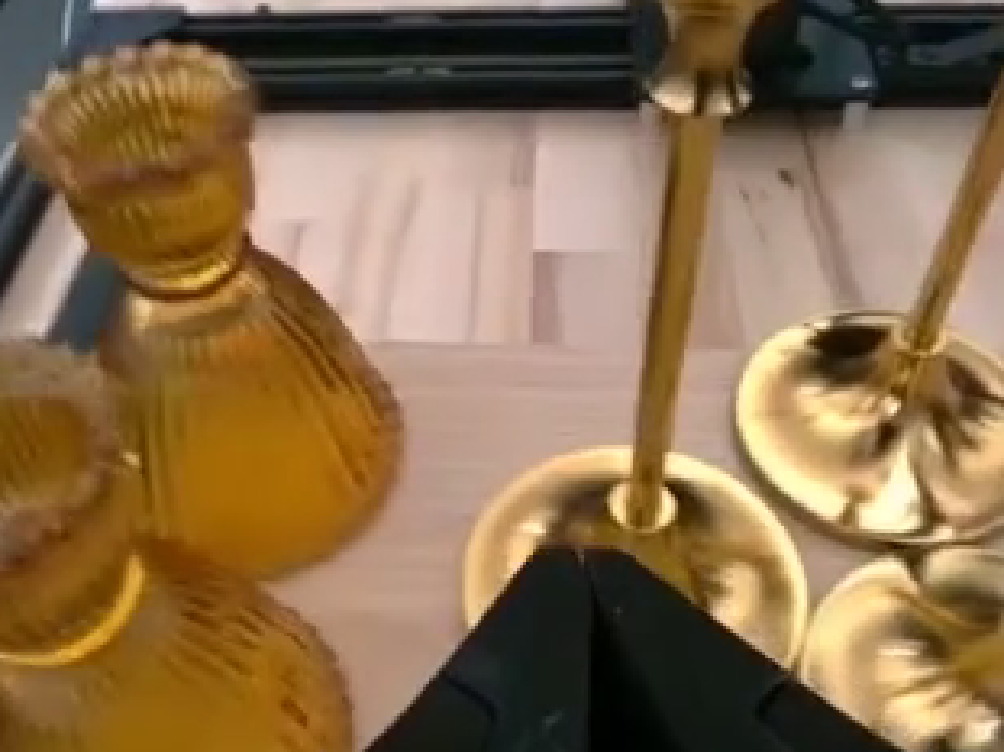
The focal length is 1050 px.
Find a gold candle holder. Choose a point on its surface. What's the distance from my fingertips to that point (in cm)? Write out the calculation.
Where the fingertips would meet: pixel (586, 605), depth ≈ 11.0 cm
Gold candle holder: pixel (263, 417), depth ≈ 20.2 cm
Ahead = object depth - fingertip depth = 20.2 - 11.0 = 9.2 cm
Right of the fingertips ≈ -5.4 cm
Down from the fingertips ≈ -2.0 cm
Distance = sqrt(ahead^2 + right^2 + down^2) = sqrt(9.2^2 + (-5.4)^2 + (-2.0)^2) = 10.9 cm
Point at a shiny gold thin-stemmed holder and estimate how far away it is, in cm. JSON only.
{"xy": [973, 653], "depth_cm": 18.6}
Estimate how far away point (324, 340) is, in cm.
21.2
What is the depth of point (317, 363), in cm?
21.0
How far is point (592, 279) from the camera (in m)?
0.485
